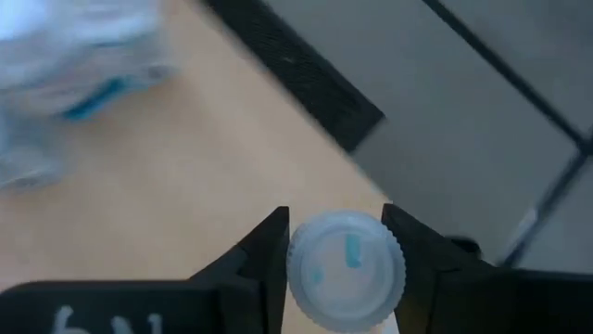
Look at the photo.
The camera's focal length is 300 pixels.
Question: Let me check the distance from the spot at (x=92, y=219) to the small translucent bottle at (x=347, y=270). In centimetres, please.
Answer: The distance is about 19.7 cm.

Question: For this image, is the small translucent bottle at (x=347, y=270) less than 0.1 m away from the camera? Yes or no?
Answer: Yes

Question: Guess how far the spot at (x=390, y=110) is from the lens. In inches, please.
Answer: Somewhere near 51.8 in.

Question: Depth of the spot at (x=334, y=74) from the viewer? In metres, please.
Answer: Approximately 0.711 m.

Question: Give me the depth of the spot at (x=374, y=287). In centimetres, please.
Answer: Maybe 7.5 cm.

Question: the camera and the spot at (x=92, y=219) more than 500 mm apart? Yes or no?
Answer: No

